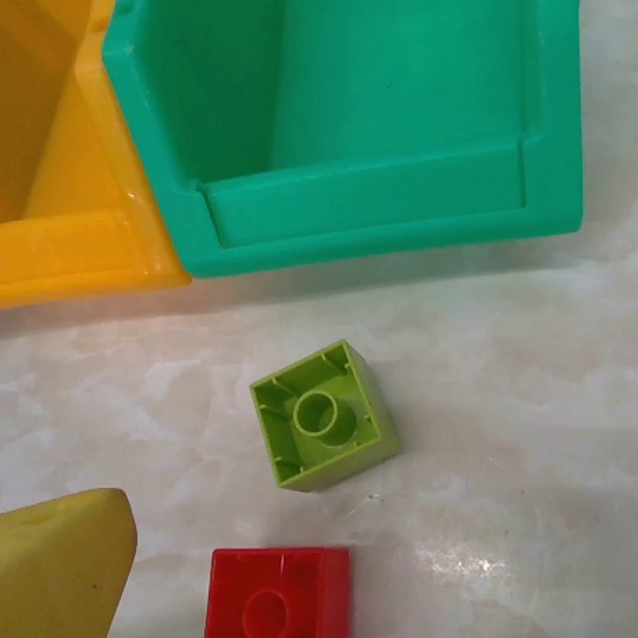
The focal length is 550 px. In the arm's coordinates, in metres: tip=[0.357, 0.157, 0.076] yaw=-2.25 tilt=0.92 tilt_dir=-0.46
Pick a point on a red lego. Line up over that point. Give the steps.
Red lego: pixel (280, 592)
Spot straight below the gripper: (466, 535)
Gap right in the picture ≈ -0.043 m
Gap up in the picture ≈ -0.013 m
Picture right, in the arm's axes = (cos(yaw), sin(yaw)) = (cos(-2.25), sin(-2.25)) = (-0.628, -0.778)
Picture up, in the arm's axes = (-sin(yaw), cos(yaw)) = (0.778, -0.628)
Move = gap right × picture right + gap up × picture up = -0.043 × (-0.628, -0.778) + (-0.013) × (0.778, -0.628) = (0.017, 0.042) m
Target = tip + move = (0.357, 0.157) + (0.017, 0.042) = (0.374, 0.199) m
Distance to move = √(0.017² + 0.042²) = 0.045 m
Lined up already (within 0.02 m)? 0.045 ≥ 0.02, so no
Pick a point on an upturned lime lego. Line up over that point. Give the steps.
Upturned lime lego: pixel (325, 416)
Spot straight below the gripper: (466, 535)
Gap right in the picture ≈ -0.039 m
Gap up in the picture ≈ 0.034 m
Picture right, in the arm's axes = (cos(yaw), sin(yaw)) = (cos(-2.25), sin(-2.25)) = (-0.628, -0.778)
Picture up, in the arm's axes = (-sin(yaw), cos(yaw)) = (0.778, -0.628)
Move = gap right × picture right + gap up × picture up = -0.039 × (-0.628, -0.778) + 0.034 × (0.778, -0.628) = (0.051, 0.009) m
Target = tip + move = (0.357, 0.157) + (0.051, 0.009) = (0.408, 0.166) m
Distance to move = √(0.051² + 0.009²) = 0.052 m
Lined up already (within 0.02 m)? 0.052 ≥ 0.02, so no
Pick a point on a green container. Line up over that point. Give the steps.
Green container: pixel (357, 111)
Spot straight below the gripper: (466, 535)
Gap right in the picture ≈ -0.034 m
Gap up in the picture ≈ 0.156 m
Picture right, in the arm's axes = (cos(yaw), sin(yaw)) = (cos(-2.25), sin(-2.25)) = (-0.628, -0.778)
Picture up, in the arm's axes = (-sin(yaw), cos(yaw)) = (0.778, -0.628)
Move = gap right × picture right + gap up × picture up = -0.034 × (-0.628, -0.778) + 0.156 × (0.778, -0.628) = (0.143, -0.072) m
Target = tip + move = (0.357, 0.157) + (0.143, -0.072) = (0.500, 0.085) m
Distance to move = √(0.143² + (-0.072)²) = 0.160 m
Lined up already (within 0.02 m)? 0.160 ≥ 0.02, so no
